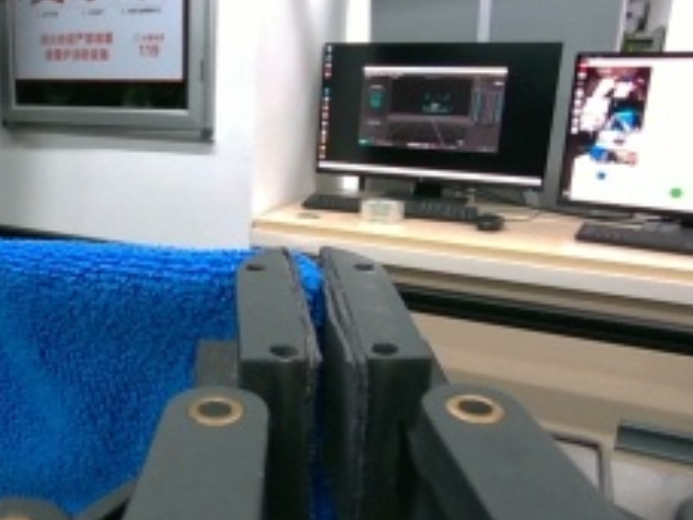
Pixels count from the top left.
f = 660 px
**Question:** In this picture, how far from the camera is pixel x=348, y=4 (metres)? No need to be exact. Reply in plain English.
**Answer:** Pixel x=348, y=4 sits 2.0 m from the camera.

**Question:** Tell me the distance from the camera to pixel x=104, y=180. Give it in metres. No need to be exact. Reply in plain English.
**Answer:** Pixel x=104, y=180 lies at roughly 1.6 m from the camera.

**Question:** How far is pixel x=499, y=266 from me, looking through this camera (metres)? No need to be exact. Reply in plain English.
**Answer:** The range from the camera to pixel x=499, y=266 is 1.4 m.

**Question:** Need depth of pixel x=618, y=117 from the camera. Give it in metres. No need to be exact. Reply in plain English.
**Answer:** The picture puts pixel x=618, y=117 at a depth of 1.6 m.

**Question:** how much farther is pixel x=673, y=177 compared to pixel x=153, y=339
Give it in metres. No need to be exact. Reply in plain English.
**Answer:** Relative to pixel x=153, y=339, pixel x=673, y=177 is further back by 1.5 m.

